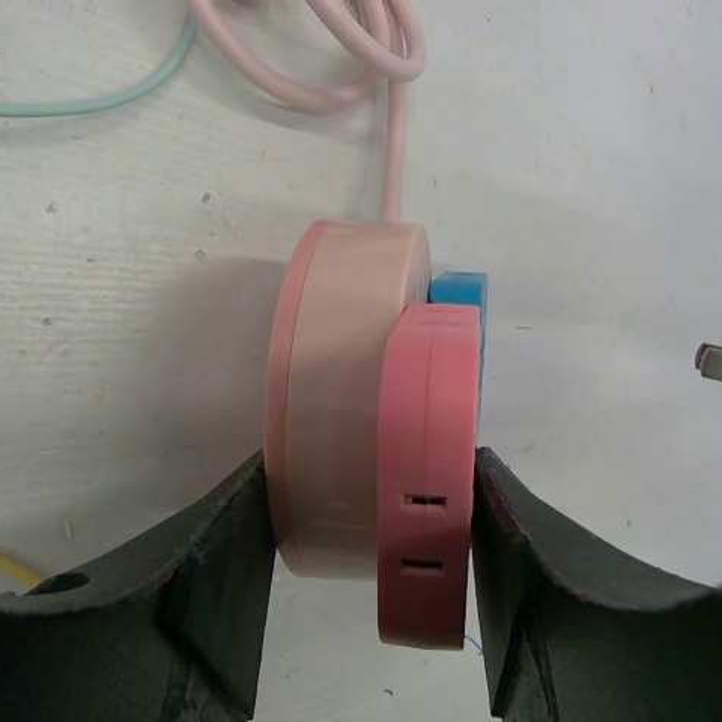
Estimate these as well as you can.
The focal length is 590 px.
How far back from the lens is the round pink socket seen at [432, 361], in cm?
Depth: 11.1 centimetres.
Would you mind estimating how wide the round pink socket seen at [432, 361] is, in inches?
Probably around 0.7 inches.
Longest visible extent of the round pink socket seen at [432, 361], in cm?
Approximately 7.0 centimetres.
